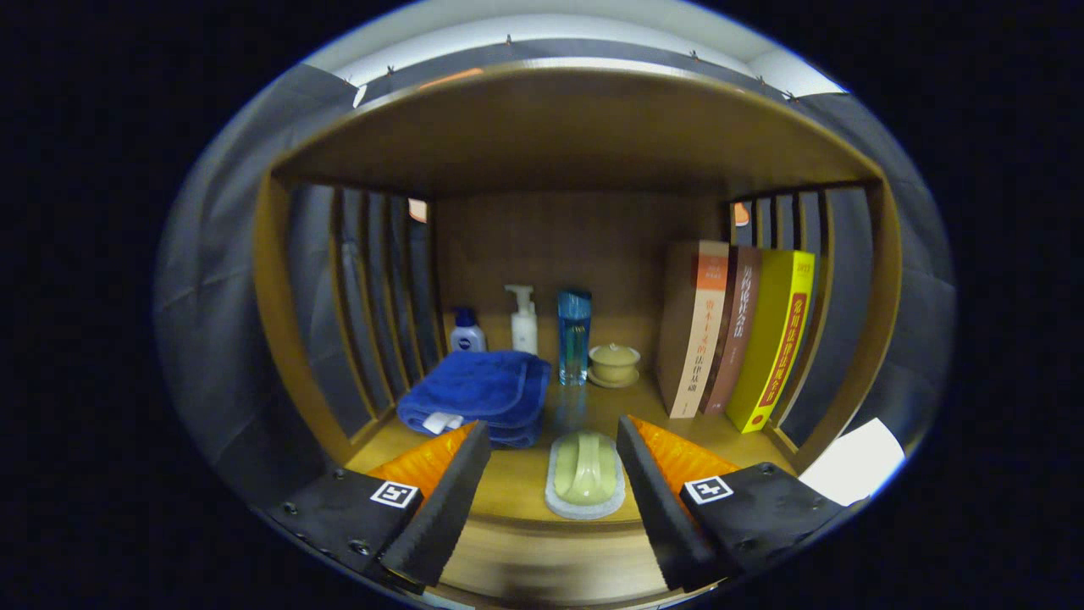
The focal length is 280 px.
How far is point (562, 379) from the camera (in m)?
0.476
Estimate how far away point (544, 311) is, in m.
0.500
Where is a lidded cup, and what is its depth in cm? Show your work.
Pixel: (614, 364)
Edge pixels: (590, 366), (637, 366)
Span in the image = 637 − 590 = 47 px
Actual span ≈ 7.7 cm
Depth = focal length × actual span ÷ span in the image = 280 × 7.7 ÷ 47 = 45.9 cm
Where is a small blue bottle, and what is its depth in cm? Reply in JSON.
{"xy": [467, 332], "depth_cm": 47.5}
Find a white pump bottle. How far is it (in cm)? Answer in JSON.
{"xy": [523, 320], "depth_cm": 46.7}
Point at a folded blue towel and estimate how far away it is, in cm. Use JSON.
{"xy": [478, 394], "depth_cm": 32.1}
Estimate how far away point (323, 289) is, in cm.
24.9
